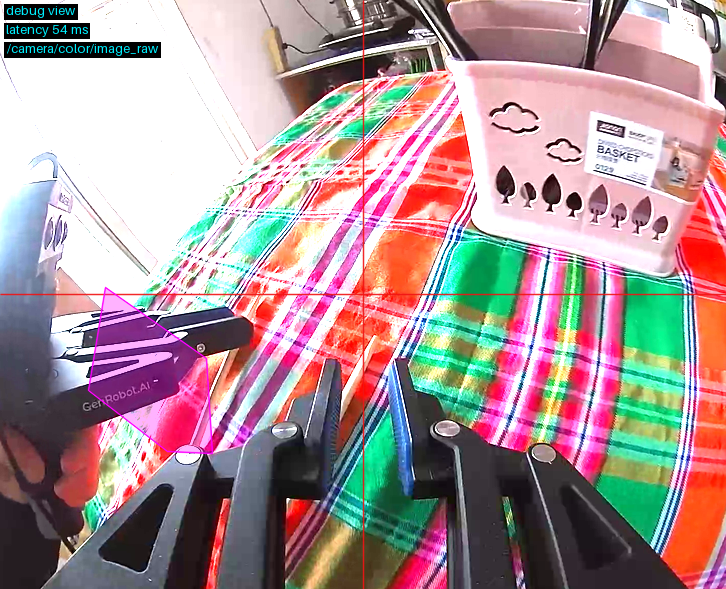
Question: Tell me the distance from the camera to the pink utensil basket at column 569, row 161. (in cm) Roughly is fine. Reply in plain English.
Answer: From where the picture was taken, the pink utensil basket at column 569, row 161 is about 12 cm away.

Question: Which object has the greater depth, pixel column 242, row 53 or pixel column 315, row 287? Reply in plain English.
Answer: Between pixel column 315, row 287 and pixel column 242, row 53, the one that lies farther from the camera is pixel column 242, row 53.

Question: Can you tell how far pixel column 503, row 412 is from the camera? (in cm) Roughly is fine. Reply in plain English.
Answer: Pixel column 503, row 412 appears at a camera distance of 12 cm.

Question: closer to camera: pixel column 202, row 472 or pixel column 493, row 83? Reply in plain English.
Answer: Of pixel column 493, row 83 and pixel column 202, row 472, the one nearer the lens is pixel column 202, row 472.

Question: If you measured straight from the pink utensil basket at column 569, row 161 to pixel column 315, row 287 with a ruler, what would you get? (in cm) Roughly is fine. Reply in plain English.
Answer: Measured point to point, the pink utensil basket at column 569, row 161 and pixel column 315, row 287 are 17 cm apart.

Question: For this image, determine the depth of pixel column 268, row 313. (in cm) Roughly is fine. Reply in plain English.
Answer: In camera coordinates, pixel column 268, row 313 has a depth of 20 cm.

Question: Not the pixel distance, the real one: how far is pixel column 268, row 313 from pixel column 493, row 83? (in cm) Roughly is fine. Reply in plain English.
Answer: The vector from pixel column 268, row 313 to pixel column 493, row 83 has a length of 19 cm.

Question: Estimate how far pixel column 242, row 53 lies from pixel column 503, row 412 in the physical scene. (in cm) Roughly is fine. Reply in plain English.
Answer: Pixel column 242, row 53 lies at a distance from pixel column 503, row 412 of about 144 cm.

